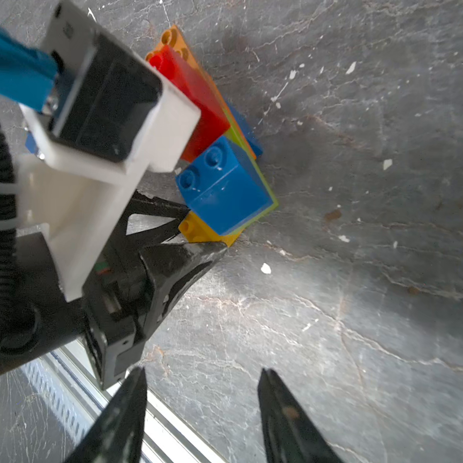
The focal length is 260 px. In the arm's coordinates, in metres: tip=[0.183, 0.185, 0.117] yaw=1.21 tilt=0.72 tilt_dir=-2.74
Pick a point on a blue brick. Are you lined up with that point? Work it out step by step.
Blue brick: at (220, 184)
Spot straight below the gripper: (285, 313)
Offset right in the picture ≈ -0.008 m
Offset up in the picture ≈ 0.073 m
Picture right, in the arm's axes = (cos(yaw), sin(yaw)) = (cos(1.21), sin(1.21)) = (0.353, 0.936)
Picture up, in the arm's axes = (-sin(yaw), cos(yaw)) = (-0.936, 0.353)
Move = offset right × picture right + offset up × picture up = -0.008 × (0.353, 0.936) + 0.073 × (-0.936, 0.353) = (-0.071, 0.018) m
Goal = tip + move = (0.183, 0.185) + (-0.071, 0.018) = (0.112, 0.203) m
Length of the move = √((-0.071)² + 0.018²) = 0.073 m
Lined up (within 0.02 m)? 0.073 ≥ 0.02, so no
